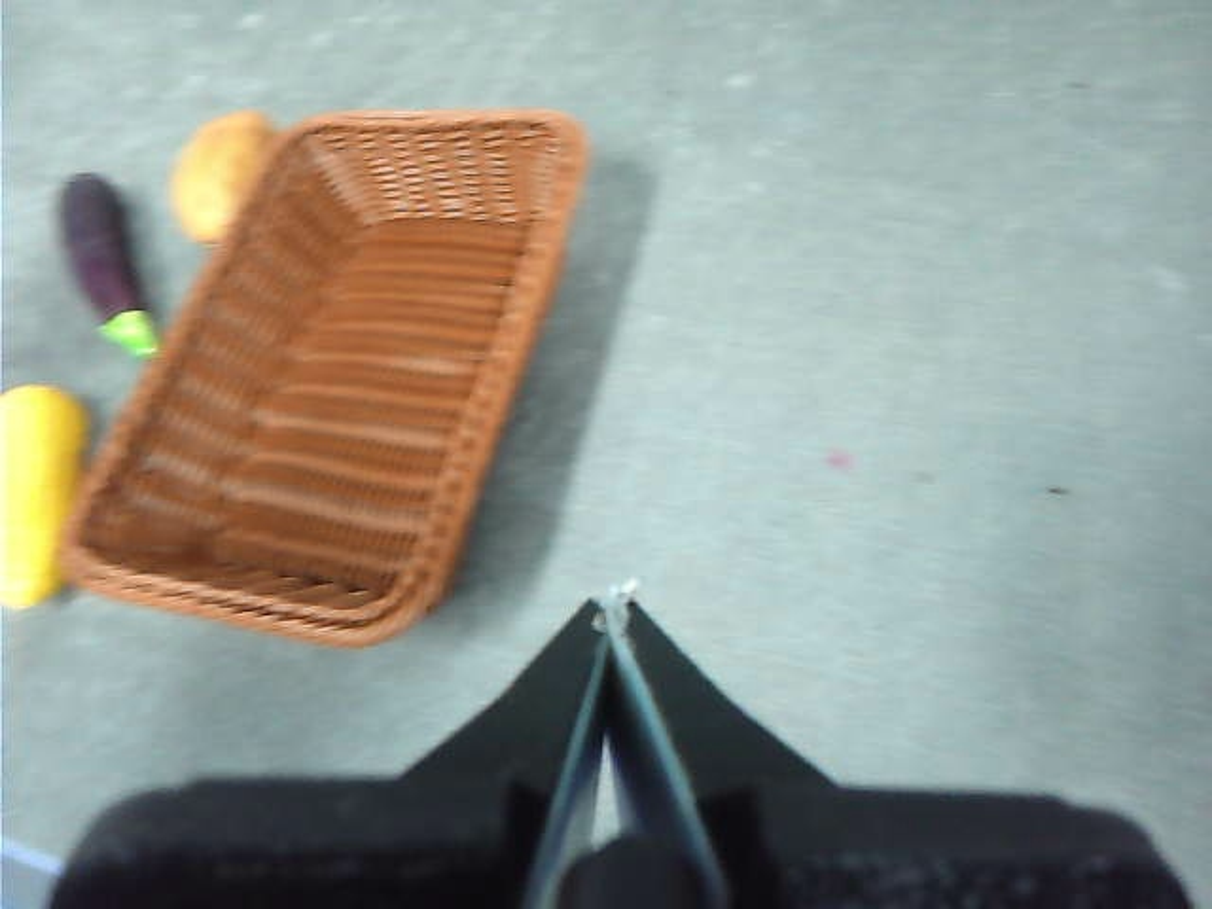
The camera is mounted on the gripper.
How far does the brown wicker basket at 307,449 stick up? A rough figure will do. approx. 0.06 m
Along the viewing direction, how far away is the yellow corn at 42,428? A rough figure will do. approx. 0.47 m
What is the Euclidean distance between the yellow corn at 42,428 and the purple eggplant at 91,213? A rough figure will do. approx. 0.17 m
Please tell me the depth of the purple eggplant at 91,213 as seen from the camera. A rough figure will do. approx. 0.56 m
